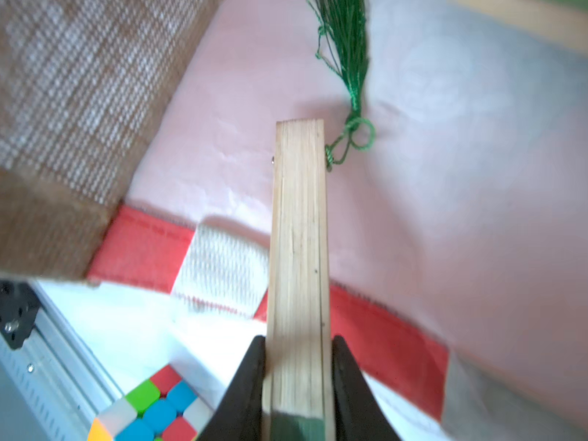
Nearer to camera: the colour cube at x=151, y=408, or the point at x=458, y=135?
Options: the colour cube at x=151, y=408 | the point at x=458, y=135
the point at x=458, y=135
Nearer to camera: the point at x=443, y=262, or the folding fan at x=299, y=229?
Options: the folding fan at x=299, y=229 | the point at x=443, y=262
the folding fan at x=299, y=229
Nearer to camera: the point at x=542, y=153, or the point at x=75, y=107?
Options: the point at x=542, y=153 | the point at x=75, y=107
the point at x=75, y=107
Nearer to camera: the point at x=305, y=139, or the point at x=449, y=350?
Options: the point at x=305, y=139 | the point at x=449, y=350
the point at x=305, y=139
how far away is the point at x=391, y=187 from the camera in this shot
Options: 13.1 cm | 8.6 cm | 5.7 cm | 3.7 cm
13.1 cm
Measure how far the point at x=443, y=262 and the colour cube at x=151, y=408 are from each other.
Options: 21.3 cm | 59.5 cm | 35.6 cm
21.3 cm
